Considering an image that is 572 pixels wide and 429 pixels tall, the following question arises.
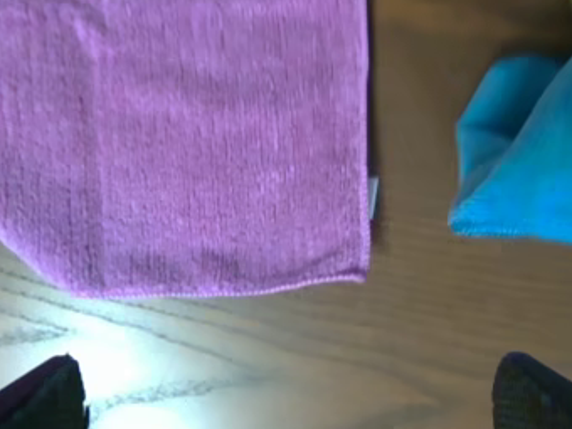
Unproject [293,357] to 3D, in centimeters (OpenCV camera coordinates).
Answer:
(0.4, 7.3, 28.0)

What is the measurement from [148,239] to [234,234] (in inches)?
1.73

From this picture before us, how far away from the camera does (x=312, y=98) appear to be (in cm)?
26.7

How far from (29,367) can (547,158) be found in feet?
0.877

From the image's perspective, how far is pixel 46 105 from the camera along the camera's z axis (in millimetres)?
276

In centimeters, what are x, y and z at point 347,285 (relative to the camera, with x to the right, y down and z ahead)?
(3.1, 3.5, 27.6)

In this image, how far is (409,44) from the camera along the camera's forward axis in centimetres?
26.4

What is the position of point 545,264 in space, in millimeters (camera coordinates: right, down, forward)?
(128, 25, 270)

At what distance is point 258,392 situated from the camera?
0.929 feet

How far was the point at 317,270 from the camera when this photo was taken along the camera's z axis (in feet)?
0.852

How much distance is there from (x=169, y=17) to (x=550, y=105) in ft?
0.590

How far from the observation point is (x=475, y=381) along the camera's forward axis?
0.276 meters

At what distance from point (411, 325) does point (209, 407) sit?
0.368 feet

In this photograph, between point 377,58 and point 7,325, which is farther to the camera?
point 7,325

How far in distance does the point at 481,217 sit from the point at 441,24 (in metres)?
0.115

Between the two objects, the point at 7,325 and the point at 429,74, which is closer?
the point at 429,74

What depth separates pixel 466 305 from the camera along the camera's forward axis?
0.273m

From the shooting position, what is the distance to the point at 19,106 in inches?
10.90

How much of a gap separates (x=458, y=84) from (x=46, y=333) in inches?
9.68

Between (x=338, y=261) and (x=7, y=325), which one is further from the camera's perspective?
(x=7, y=325)

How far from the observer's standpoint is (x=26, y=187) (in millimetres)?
279
